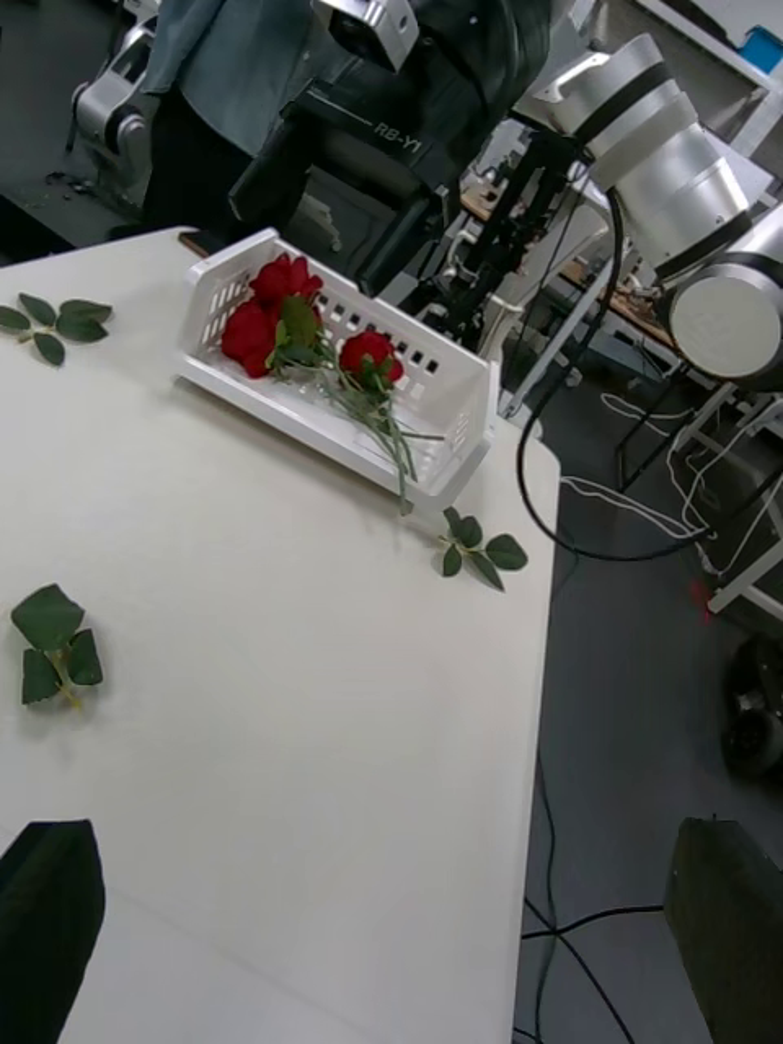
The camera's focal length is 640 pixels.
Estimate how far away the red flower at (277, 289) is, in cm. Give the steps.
Actual size ≈ 7.3 cm
Edge pixels: (259, 303), (307, 269)
Size in the image = √((307 - 259)² + (303 - 269)²) = 59 px
Distance from the camera = focal length · actual size / size in the image = 640 · 7.3 / 59 = 79.2 cm
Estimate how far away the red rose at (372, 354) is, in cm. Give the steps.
Actual size ≈ 7.7 cm
Edge pixels: (341, 350), (399, 359)
Size in the image = √((399 - 341)² + (359 - 350)²) = 59 px
Distance from the camera = focal length · actual size / size in the image = 640 · 7.7 / 59 = 83.5 cm
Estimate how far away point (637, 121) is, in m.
0.444
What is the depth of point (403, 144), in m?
0.350
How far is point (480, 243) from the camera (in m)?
1.217
